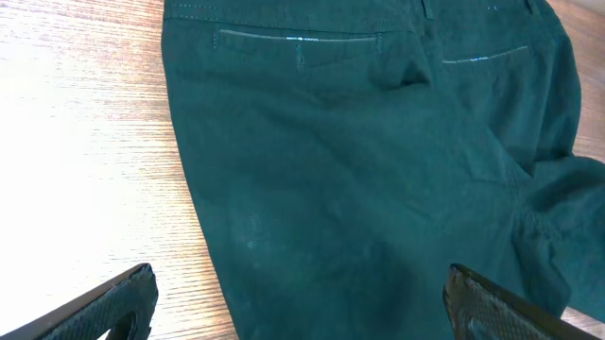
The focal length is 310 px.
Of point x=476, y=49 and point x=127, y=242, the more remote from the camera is point x=476, y=49.
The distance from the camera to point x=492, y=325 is 0.073m.
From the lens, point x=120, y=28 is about 0.204m away.
